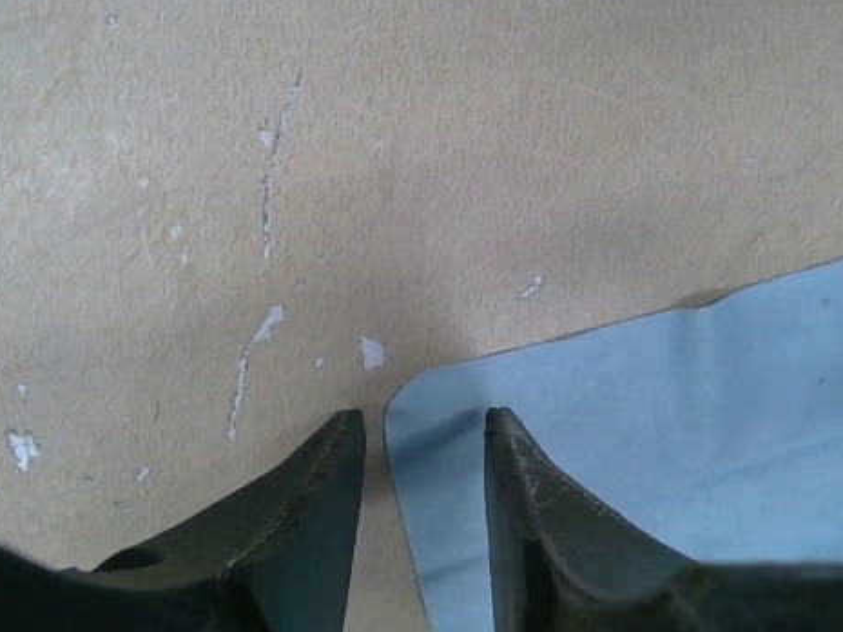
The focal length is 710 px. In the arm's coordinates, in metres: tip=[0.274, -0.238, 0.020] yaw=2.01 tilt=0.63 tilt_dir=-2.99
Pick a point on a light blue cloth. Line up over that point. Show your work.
Light blue cloth: pixel (746, 426)
Where the gripper would land: (418, 411)
Error right in the picture ≈ 0.082 m
Error up in the picture ≈ -0.011 m
Picture right, in the arm's axes = (cos(yaw), sin(yaw)) = (cos(2.01), sin(2.01)) = (-0.425, 0.905)
Picture up, in the arm's axes = (-sin(yaw), cos(yaw)) = (-0.905, -0.425)
Move = error right × picture right + error up × picture up = 0.082 × (-0.425, 0.905) + (-0.011) × (-0.905, -0.425) = (-0.025, 0.079) m
Target = tip + move = (0.274, -0.238) + (-0.025, 0.079) = (0.249, -0.159) m
Distance to move = √((-0.025)² + 0.079²) = 0.083 m
Lined up before the move (within 0.02 m)? 0.083 ≥ 0.02, so no
